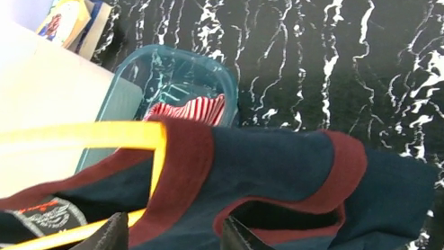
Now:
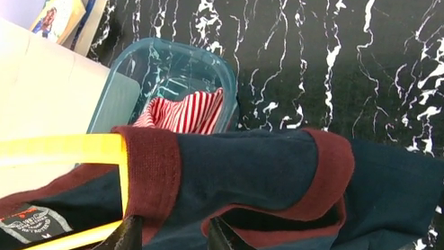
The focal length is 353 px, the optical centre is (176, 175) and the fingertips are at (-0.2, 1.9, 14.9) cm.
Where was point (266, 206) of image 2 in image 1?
[282, 198]
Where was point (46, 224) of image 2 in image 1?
[65, 219]
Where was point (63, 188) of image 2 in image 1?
[90, 179]
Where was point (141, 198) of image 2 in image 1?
[170, 183]
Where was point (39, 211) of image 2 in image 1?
[60, 205]
